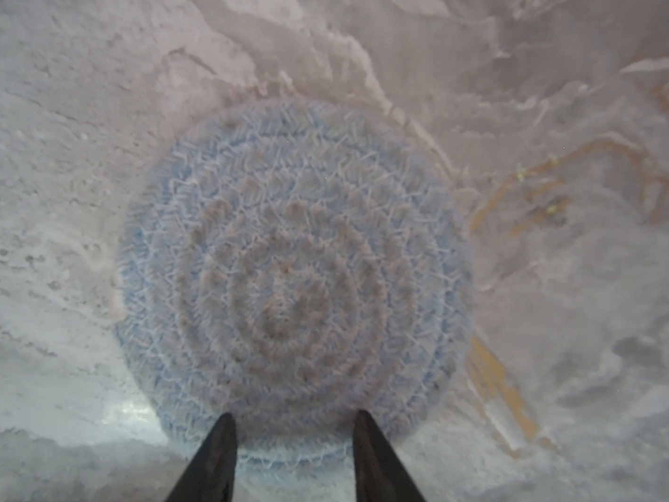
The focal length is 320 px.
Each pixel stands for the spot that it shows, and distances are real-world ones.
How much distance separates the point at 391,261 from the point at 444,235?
0.016 meters

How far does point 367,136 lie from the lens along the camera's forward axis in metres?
0.089

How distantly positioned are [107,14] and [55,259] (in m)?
0.067

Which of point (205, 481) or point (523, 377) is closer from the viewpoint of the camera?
point (205, 481)

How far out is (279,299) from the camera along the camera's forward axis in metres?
0.091

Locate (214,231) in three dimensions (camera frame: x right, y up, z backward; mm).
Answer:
(-34, 5, -87)

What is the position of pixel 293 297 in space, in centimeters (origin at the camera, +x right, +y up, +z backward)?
(-1.2, -1.2, -9.1)

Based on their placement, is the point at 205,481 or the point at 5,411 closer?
the point at 205,481

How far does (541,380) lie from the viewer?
0.356 feet

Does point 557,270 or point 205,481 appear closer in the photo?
point 205,481

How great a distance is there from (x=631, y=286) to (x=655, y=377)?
0.097 feet

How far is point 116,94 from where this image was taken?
8.0 cm

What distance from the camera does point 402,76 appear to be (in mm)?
89

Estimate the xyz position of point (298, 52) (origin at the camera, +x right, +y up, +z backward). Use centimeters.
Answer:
(-1.0, 5.0, -8.4)

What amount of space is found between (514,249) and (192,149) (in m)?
0.096

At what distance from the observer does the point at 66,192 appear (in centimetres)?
8.3

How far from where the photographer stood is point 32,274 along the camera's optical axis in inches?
3.37

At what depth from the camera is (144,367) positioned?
9.3 centimetres

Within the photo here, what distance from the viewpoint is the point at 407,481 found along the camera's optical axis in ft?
0.242

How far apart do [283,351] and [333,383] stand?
1.8 centimetres

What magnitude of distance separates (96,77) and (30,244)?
51mm
